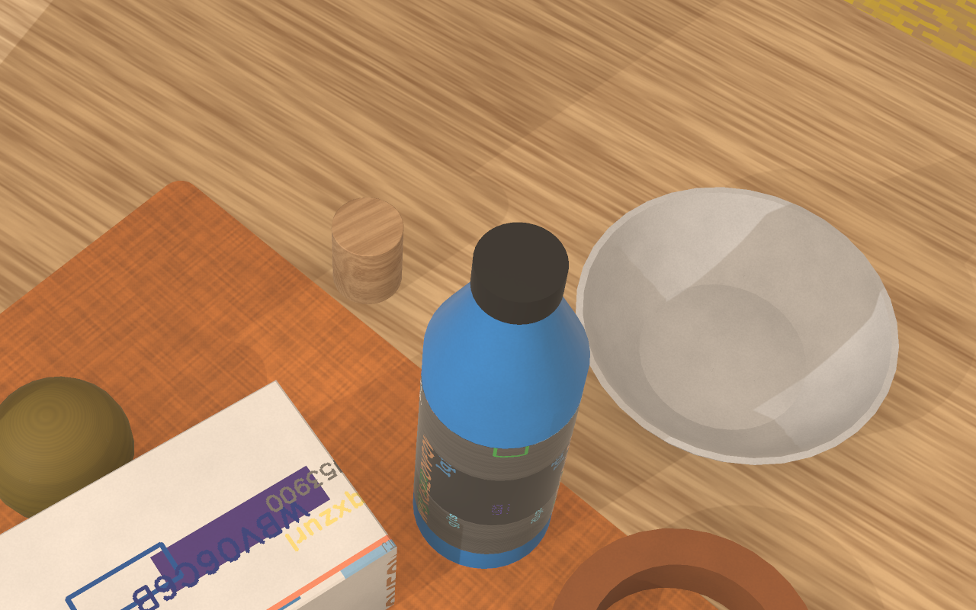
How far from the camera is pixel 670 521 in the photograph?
620 mm

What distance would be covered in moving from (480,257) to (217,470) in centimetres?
15.0

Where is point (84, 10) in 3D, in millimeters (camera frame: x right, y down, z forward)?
(-199, -145, 746)

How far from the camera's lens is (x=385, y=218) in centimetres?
64.4

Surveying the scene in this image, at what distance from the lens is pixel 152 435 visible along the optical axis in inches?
24.58

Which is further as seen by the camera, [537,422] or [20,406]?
[20,406]

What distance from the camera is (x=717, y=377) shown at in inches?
25.75

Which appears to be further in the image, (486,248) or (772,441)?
(772,441)

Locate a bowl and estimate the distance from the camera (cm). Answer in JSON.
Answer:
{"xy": [737, 325], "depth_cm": 66.9}

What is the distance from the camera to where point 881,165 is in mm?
728

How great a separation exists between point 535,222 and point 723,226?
86mm

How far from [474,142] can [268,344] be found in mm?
145

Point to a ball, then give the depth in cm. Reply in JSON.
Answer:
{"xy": [59, 441], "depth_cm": 56.0}

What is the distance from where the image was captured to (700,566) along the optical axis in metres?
0.584

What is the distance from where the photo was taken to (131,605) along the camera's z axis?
525mm

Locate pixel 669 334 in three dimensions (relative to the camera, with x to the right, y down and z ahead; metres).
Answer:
(0.080, 0.013, 0.664)

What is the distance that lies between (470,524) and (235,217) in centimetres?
20.1

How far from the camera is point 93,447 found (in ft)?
1.856
